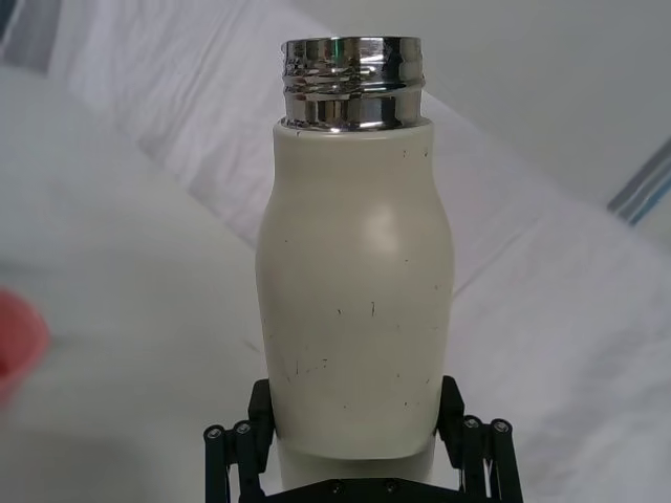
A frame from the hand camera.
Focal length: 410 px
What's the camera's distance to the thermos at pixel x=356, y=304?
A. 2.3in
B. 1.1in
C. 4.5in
C.
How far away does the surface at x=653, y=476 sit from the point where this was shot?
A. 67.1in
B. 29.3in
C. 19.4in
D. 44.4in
C.
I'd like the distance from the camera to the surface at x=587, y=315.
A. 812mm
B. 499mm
B.
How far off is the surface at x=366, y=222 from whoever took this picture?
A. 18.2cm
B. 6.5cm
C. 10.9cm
C.
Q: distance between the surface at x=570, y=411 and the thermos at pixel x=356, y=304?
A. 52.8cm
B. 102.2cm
A.
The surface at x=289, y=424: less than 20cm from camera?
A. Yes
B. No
A.
